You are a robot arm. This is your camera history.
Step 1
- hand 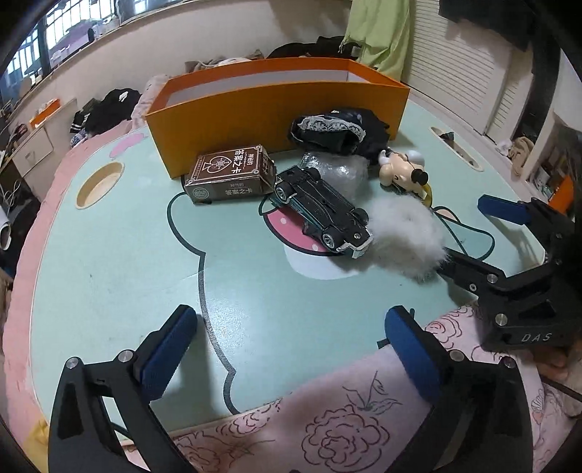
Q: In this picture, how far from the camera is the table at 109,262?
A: 0.134m
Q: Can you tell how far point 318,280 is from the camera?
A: 0.128m
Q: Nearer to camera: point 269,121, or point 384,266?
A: point 384,266
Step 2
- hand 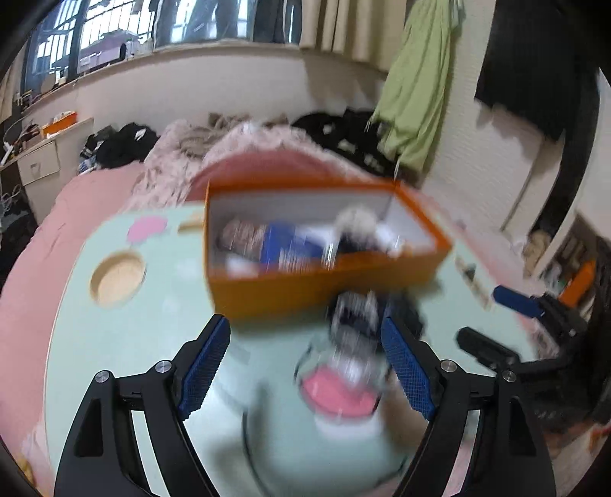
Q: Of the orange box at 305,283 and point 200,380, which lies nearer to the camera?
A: point 200,380
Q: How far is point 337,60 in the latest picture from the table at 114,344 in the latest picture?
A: 1.536m
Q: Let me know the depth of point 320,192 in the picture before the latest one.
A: 0.133m
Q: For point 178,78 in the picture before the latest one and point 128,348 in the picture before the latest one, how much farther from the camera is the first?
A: 0.082m
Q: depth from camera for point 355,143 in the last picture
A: 1.204m
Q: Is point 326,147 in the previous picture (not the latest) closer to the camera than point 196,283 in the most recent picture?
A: yes
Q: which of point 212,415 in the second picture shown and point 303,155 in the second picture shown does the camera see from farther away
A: point 303,155 in the second picture shown
